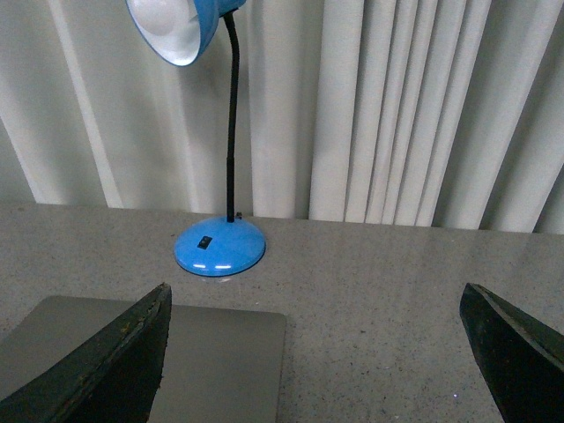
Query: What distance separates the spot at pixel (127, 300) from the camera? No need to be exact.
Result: ~0.45 m
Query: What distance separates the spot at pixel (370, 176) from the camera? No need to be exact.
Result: ~0.58 m
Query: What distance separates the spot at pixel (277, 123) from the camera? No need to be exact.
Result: ~0.54 m
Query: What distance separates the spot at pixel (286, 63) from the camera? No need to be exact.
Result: ~0.49 m
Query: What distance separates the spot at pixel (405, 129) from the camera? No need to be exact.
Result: ~0.53 m
